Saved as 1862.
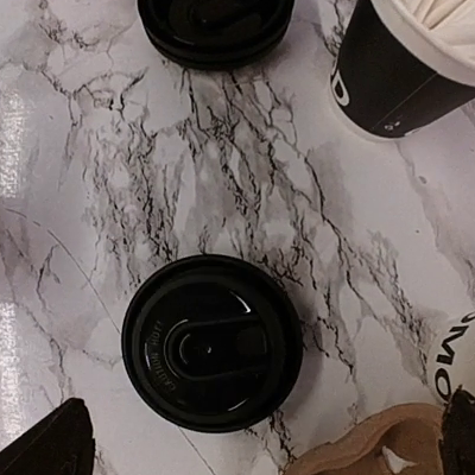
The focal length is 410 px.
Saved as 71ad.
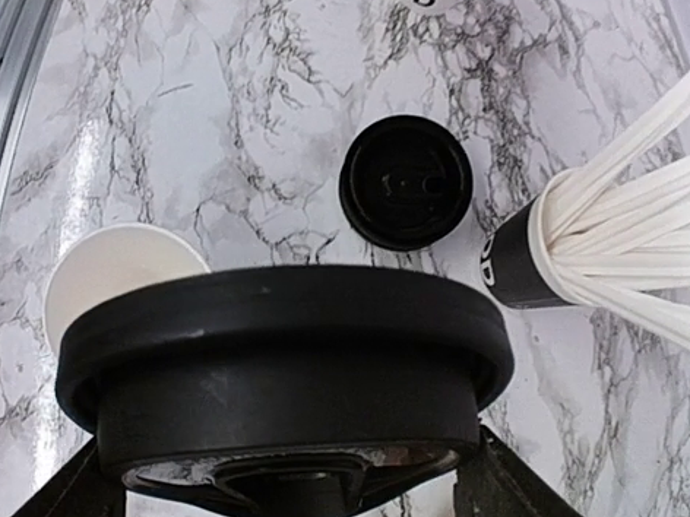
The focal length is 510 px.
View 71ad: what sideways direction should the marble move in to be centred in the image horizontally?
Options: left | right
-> right
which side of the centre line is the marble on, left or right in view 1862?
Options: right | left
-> left
